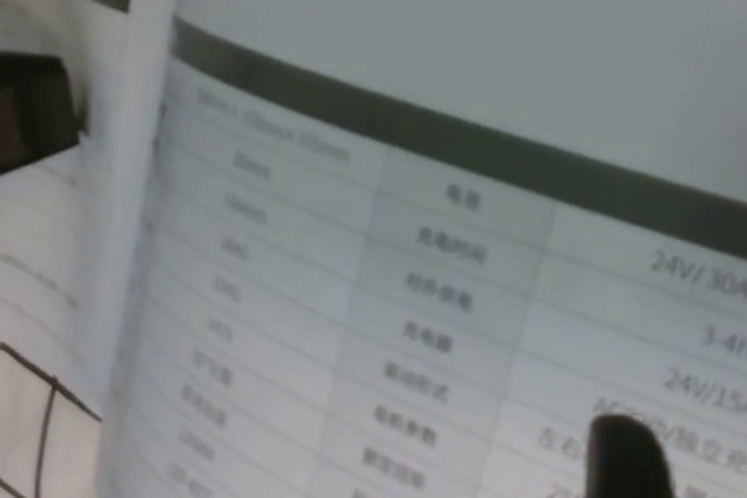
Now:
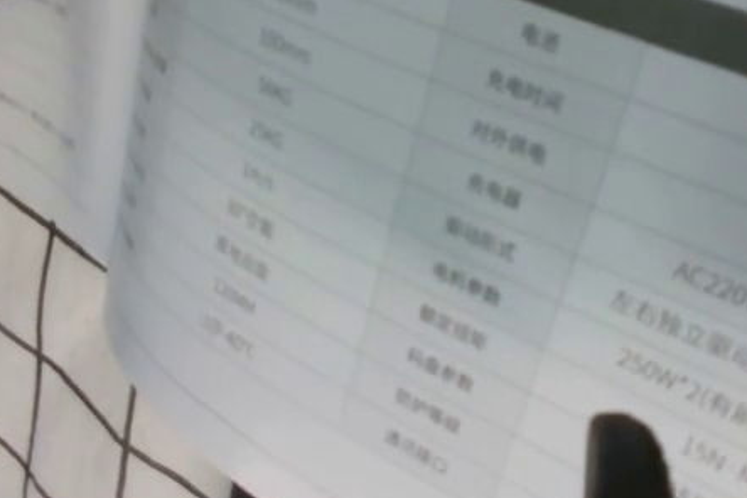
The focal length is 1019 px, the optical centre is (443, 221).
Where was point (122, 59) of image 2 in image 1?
[121, 225]
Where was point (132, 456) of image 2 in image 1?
out of view
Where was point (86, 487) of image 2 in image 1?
out of view
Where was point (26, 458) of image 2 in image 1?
out of view
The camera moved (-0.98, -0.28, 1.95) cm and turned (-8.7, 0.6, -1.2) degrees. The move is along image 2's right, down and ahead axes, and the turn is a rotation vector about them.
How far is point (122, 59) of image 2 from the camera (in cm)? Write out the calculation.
In image 1: (121, 225)
Lens distortion: small
Corrected for the turn = (121, 225) rotated by (8.7, -0.6, 1.2) degrees = (107, 62)
Parallax in x = 107 - 122 = -15 px
Pixels from centre = 107 - 443 = -336 px
Depth = (focal length * move right - pixels from centre * move ahead) / parallax = (1019 * (-0.98) - (-336) * 1.95) / (-15) = (-998.62 - (-655.2)) / (-15) = -343.42 / (-15) = 22.9 cm
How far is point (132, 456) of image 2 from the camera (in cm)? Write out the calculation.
In image 1: out of view, so can't triangulate
Depth by eye ~ 27.7 cm
